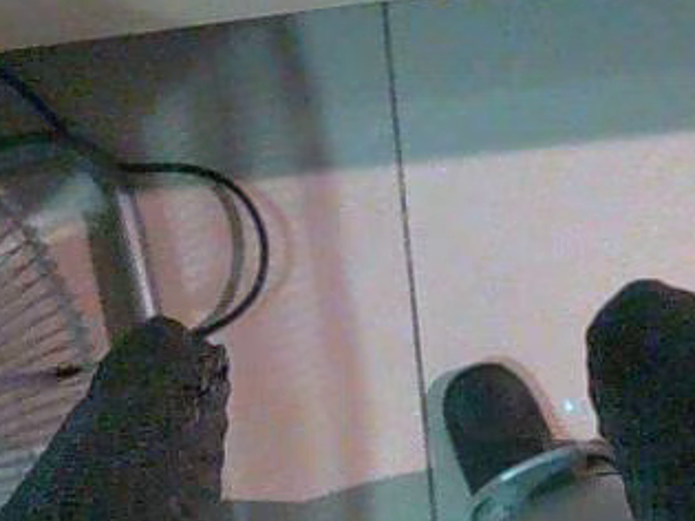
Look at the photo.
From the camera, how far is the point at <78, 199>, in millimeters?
Estimated at 655 mm.

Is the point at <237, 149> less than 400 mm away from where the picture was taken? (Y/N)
N

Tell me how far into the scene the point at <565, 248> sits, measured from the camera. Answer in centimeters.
Its depth is about 63.1 cm.

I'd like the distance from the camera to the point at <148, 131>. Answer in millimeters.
About 657 mm.

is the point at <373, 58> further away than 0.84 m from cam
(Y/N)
N

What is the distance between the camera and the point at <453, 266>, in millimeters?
638 mm.

